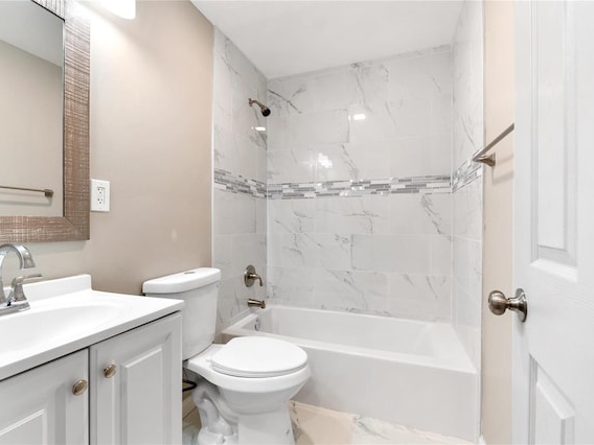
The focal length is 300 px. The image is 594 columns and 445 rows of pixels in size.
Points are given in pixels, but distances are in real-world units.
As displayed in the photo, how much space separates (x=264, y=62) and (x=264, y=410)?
2.33 metres

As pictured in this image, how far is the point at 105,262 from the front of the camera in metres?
1.21

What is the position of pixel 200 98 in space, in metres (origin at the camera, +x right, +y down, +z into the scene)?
(-0.58, -0.74, 1.78)

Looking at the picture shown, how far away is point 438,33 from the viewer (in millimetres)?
2011

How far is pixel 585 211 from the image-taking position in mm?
435

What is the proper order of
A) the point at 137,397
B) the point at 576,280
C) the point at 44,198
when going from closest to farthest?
the point at 576,280 < the point at 137,397 < the point at 44,198

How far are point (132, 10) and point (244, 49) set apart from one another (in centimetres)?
108

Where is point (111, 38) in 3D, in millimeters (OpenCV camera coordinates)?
(-778, -773, 1236)

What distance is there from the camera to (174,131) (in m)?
1.58

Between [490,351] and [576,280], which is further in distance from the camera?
[490,351]

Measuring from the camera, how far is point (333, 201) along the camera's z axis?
2417mm

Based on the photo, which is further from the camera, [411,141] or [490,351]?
[411,141]

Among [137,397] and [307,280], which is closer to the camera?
[137,397]

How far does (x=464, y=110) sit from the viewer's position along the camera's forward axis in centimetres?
175

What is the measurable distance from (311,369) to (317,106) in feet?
6.43

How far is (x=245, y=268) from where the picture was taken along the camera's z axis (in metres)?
2.25

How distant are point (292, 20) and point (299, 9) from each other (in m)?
0.11

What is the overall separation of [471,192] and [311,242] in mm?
1250

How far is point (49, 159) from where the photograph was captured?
104 cm

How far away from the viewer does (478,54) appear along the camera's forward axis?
4.79 ft

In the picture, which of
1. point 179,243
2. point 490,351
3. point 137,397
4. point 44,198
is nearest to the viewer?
point 137,397

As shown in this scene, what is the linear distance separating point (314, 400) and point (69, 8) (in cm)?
218

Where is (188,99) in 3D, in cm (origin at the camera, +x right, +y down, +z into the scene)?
(-62, -70, 169)
